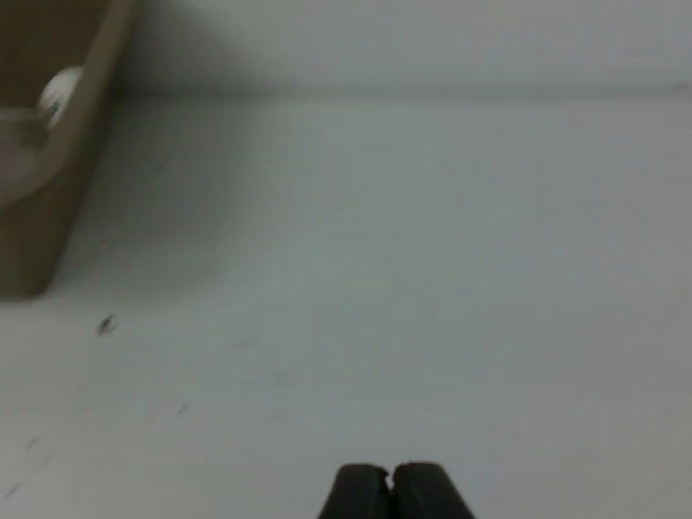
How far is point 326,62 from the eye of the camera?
63.2cm

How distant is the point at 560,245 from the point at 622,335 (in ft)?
0.240

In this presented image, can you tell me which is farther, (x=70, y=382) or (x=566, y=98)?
(x=566, y=98)

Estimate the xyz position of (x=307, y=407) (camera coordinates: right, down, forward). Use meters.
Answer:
(-0.019, 0.074, 0.449)

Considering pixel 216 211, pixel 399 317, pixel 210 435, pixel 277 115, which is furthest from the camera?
pixel 277 115

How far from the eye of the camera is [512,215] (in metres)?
0.549

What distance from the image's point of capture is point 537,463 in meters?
0.422

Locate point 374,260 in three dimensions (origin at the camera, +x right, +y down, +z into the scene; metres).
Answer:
(0.016, 0.000, 0.524)

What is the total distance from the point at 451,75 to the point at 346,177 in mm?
117

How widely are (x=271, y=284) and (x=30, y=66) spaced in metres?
0.243

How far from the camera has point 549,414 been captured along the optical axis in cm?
44.2

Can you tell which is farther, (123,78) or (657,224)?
(123,78)

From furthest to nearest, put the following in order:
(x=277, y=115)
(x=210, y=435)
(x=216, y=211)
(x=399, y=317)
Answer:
1. (x=277, y=115)
2. (x=216, y=211)
3. (x=399, y=317)
4. (x=210, y=435)

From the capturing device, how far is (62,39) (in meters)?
0.604

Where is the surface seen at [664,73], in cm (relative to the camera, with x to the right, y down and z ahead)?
(21.7, -12.7, 62.4)

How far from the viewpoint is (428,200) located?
1.840 feet

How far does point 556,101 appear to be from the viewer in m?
0.634

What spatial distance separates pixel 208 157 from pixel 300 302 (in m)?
0.148

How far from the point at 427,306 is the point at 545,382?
3.10 inches

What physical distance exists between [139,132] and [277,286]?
0.589ft

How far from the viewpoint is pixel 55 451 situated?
1.428 ft

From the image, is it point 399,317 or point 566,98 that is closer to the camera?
point 399,317

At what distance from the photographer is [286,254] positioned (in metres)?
0.529
